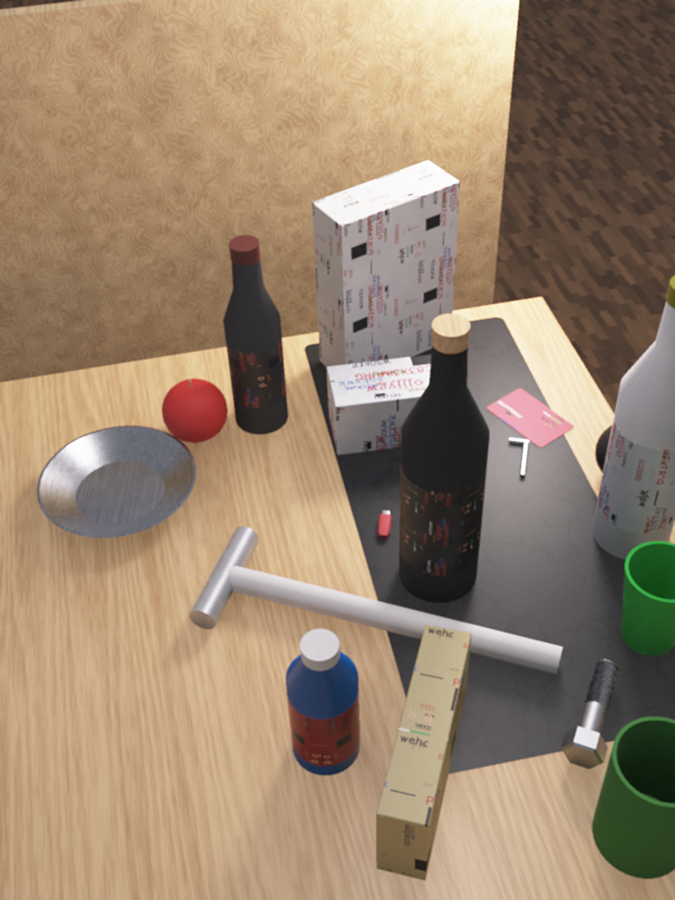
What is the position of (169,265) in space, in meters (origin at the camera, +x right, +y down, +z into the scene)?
(-0.227, -0.249, 1.468)

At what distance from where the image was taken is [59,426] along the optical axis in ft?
4.049

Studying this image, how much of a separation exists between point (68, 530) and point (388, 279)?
1.444 feet

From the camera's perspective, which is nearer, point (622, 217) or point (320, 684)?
point (320, 684)

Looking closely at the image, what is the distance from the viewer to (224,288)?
151.2cm

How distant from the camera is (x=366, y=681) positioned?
0.974 meters

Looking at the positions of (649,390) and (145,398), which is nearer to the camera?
(649,390)

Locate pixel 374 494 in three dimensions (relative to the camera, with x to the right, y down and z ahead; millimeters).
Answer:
(39, 47, 1142)

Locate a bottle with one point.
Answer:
(323, 705)

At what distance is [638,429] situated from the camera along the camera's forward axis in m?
0.958

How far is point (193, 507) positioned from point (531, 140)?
247.7 cm

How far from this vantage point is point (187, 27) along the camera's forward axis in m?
1.259

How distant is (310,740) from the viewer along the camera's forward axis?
0.873 metres

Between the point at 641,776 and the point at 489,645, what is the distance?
0.172 meters

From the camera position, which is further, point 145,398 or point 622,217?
point 622,217

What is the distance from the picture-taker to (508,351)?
4.296ft

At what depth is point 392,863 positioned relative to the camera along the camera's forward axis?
2.735 feet

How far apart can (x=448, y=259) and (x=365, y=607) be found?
446mm

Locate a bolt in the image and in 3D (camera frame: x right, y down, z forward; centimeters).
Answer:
(589, 729), at (20.9, 23.2, 90.3)
